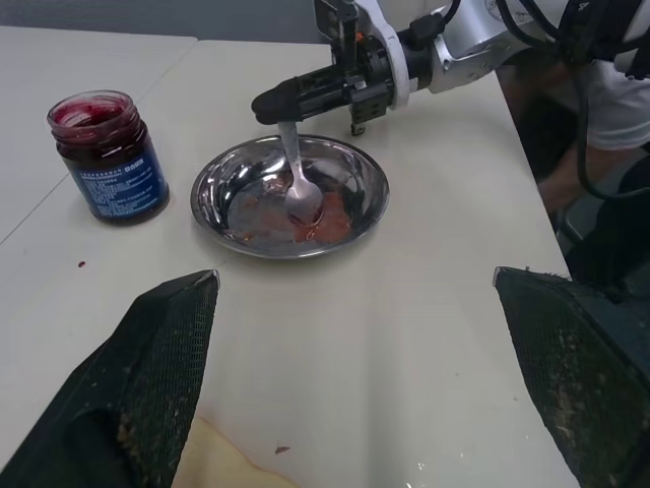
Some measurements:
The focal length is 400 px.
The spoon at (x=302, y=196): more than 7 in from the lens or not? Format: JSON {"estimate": true}
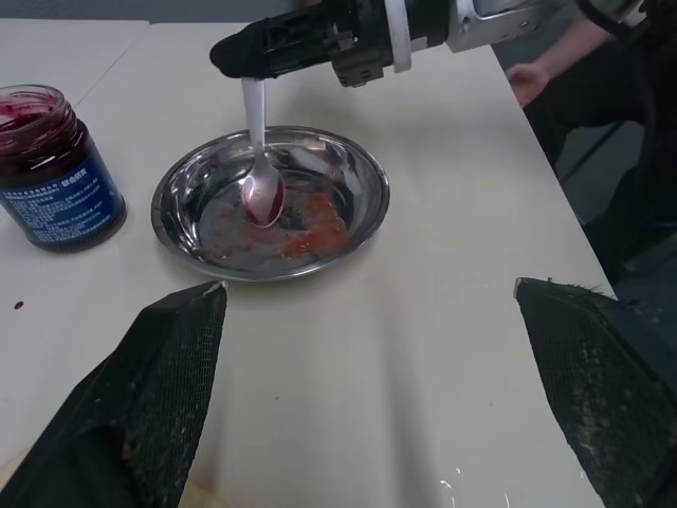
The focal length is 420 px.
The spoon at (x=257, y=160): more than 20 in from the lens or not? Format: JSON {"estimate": false}
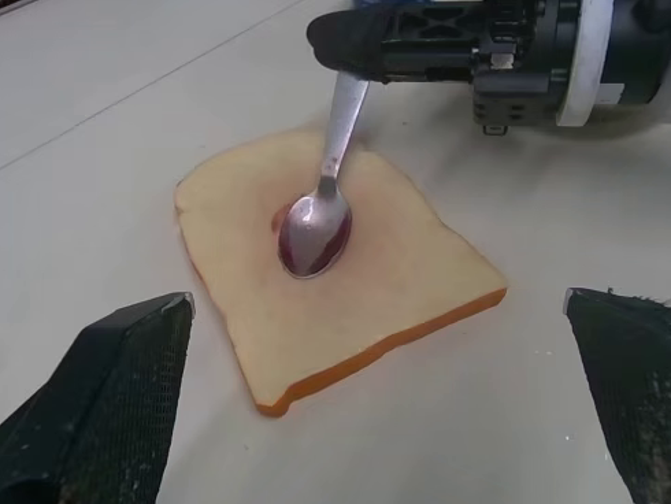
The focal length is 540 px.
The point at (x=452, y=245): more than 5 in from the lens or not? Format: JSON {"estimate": true}
